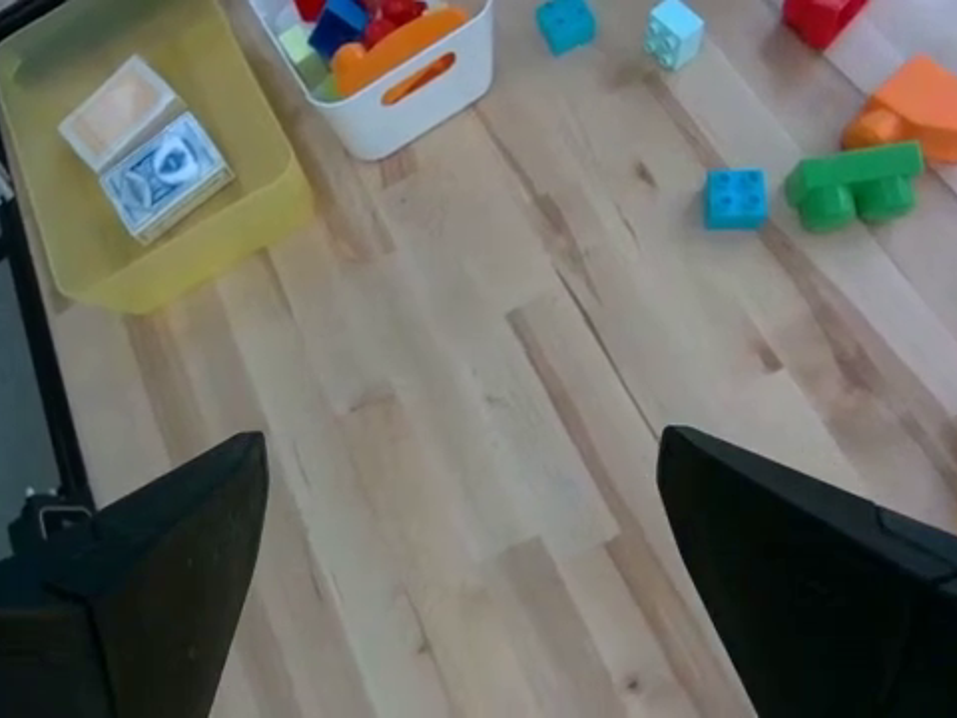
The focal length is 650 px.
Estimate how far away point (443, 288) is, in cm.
44.6
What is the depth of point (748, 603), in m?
0.08
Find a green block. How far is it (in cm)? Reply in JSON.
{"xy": [848, 186], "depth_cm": 37.7}
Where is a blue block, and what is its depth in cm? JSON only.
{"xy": [736, 186], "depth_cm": 39.9}
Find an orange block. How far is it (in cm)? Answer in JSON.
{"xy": [928, 108], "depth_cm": 37.5}
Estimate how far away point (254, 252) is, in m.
0.49
